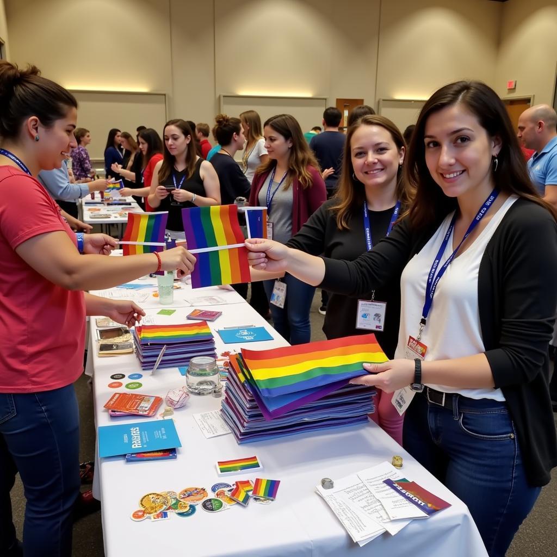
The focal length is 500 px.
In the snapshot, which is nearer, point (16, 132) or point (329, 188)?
point (16, 132)

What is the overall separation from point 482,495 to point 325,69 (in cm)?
1008

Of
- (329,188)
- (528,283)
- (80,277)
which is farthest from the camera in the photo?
(329,188)

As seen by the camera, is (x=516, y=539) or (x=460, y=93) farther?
(x=516, y=539)

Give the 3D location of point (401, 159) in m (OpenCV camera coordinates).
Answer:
(0.50, -0.48, 2.03)

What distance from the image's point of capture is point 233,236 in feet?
5.08

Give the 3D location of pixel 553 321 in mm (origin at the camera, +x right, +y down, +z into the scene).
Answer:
(611, 95, 1115)

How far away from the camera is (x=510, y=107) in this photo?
33.4 feet

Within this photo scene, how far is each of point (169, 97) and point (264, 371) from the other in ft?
30.1

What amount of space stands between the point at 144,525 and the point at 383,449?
61 cm

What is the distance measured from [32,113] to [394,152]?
4.16ft

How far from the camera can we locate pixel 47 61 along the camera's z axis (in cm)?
880

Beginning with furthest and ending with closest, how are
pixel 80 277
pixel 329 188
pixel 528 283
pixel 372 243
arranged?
pixel 329 188 > pixel 372 243 > pixel 80 277 > pixel 528 283

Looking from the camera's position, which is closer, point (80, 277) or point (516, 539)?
point (80, 277)

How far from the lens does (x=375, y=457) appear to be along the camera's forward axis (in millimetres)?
1238

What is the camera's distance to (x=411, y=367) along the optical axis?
1204 millimetres

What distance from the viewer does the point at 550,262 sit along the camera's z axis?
1.11 m

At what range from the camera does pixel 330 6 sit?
32.4 ft

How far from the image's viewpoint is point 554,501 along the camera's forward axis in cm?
234

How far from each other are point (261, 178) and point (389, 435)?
233 cm

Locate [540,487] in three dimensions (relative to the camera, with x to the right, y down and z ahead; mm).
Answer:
(634, 506, 1214)

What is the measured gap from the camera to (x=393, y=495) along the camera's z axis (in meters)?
1.08

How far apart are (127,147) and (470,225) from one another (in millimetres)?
7835
